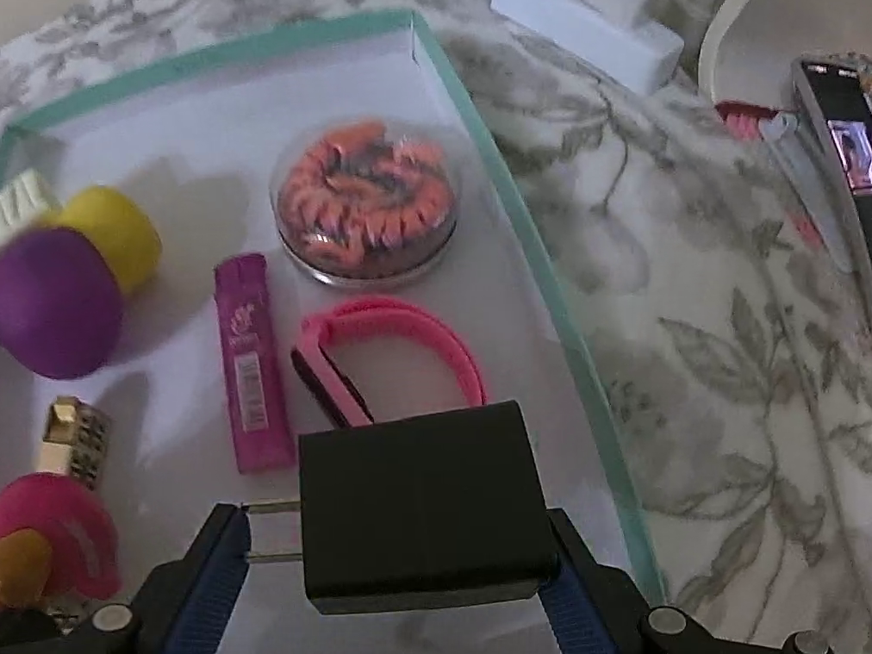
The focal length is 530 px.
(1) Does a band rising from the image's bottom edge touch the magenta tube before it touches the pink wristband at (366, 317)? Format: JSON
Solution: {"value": "yes"}
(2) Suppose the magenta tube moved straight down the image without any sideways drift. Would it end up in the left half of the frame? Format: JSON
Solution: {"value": "yes"}
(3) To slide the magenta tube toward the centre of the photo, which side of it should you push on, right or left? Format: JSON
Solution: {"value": "left"}
